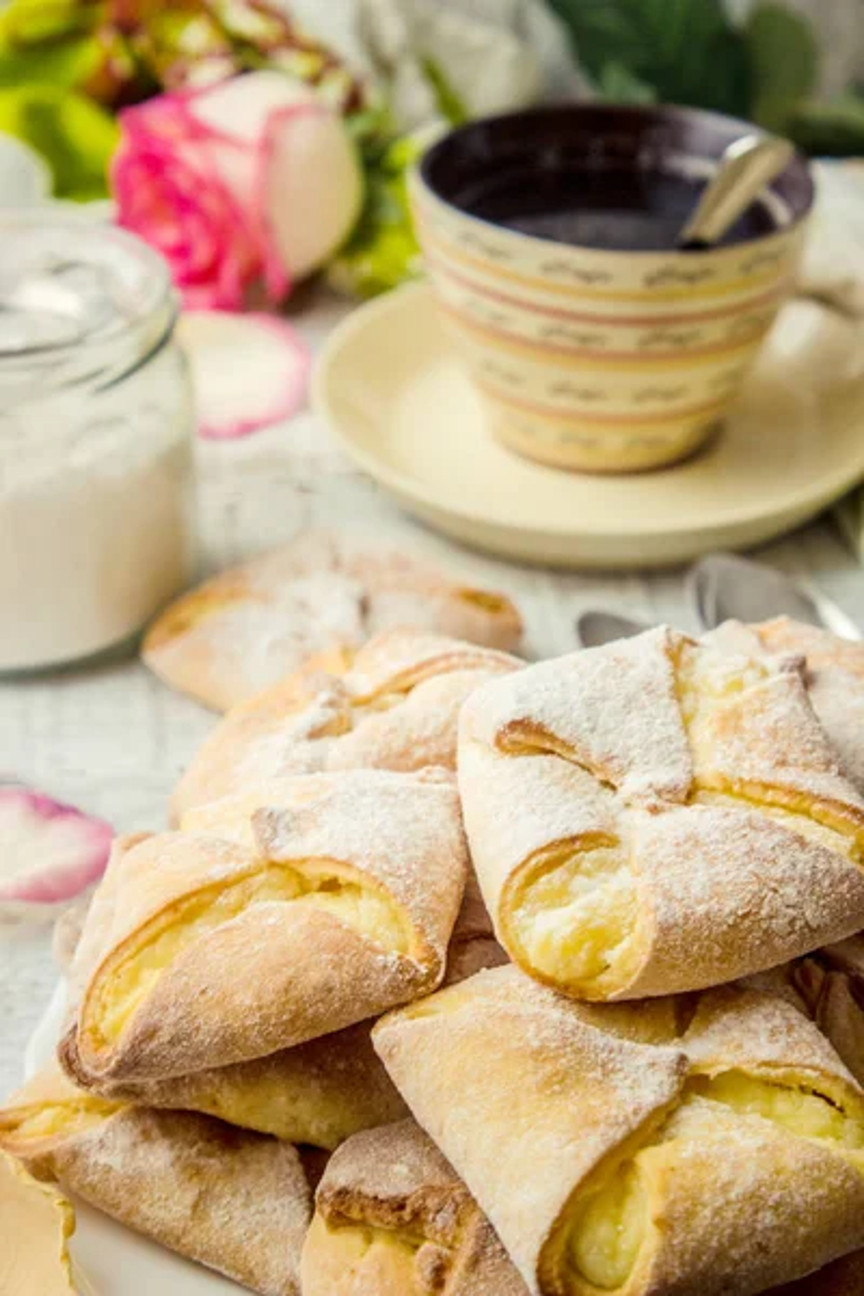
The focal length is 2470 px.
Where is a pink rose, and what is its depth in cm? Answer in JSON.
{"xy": [238, 186], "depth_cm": 64.3}
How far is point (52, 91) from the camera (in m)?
0.691
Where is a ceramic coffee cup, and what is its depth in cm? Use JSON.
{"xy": [601, 303], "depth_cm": 53.3}
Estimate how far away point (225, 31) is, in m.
0.683
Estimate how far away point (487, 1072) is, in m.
0.367
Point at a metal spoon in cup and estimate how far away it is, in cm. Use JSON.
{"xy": [735, 189], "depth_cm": 54.9}
